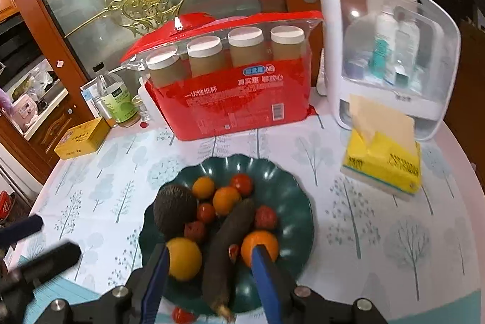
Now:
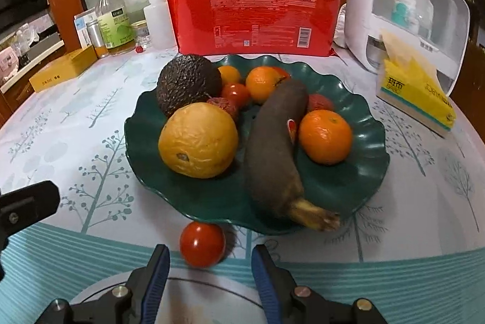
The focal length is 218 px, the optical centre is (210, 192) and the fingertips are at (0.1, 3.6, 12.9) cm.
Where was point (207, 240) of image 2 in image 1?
[183, 316]
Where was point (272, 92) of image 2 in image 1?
[229, 215]
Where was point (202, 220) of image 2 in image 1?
[181, 306]
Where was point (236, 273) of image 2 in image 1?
out of view
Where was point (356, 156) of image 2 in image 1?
[284, 260]
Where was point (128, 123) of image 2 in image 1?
[140, 236]
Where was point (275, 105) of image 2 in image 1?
[224, 235]
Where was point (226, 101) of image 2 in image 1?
[197, 226]
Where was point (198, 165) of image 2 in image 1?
[178, 276]
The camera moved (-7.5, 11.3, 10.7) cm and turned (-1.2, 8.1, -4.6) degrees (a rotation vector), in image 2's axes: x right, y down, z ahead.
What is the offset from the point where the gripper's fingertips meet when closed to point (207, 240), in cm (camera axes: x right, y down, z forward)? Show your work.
In image 1: (183, 316)
Lens distortion: too large to triangulate
Depth ≈ 11.7 cm
Right of the camera = (x - centre x) × depth / focal length = (207 - 210) × 11.7 / 218 = -0.2 cm
Down from the camera = (y - centre y) × depth / focal length = (240 - 192) × 11.7 / 218 = 2.6 cm
From the fingertips = (right, down, depth) - fingertips = (-0.2, 2.6, 11.7) - (0.1, 3.6, 12.9) = (-0.3, -1.0, -1.2) cm
If I closed now, would that point be between the fingertips? maybe
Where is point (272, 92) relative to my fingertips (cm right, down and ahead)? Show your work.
In image 1: (229, 215)
Lens distortion: too large to triangulate
Depth ≈ 17.0 cm
Right of the camera ≈ 5.4 cm
Down from the camera ≈ -8.7 cm
From the fingertips = (right, down, depth) - fingertips = (5.4, -8.7, 17.0) - (0.1, 3.6, 12.9) = (5.3, -12.3, 4.1) cm
If I closed now, would that point be between the fingertips? no
